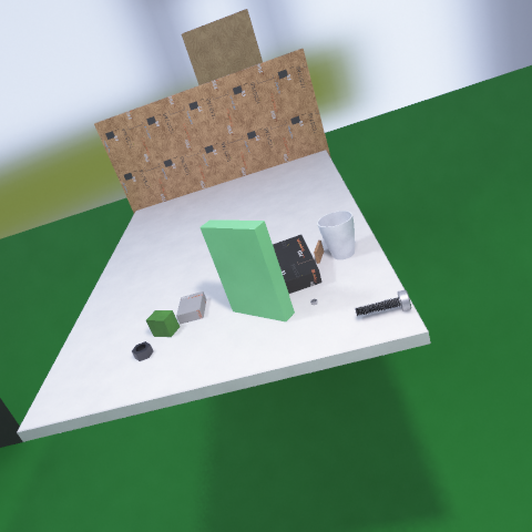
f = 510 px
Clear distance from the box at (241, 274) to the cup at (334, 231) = 19.5 centimetres
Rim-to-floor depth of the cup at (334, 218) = 9.0 centimetres
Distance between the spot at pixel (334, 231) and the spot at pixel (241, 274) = 24.7 centimetres
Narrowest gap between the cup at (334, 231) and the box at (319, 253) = 2.0 centimetres
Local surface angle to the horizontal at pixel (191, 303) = 0°
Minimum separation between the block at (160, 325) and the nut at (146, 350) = 4.1 centimetres
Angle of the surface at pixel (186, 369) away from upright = 90°
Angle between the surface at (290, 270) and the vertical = 72°
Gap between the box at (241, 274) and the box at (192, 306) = 7.1 centimetres
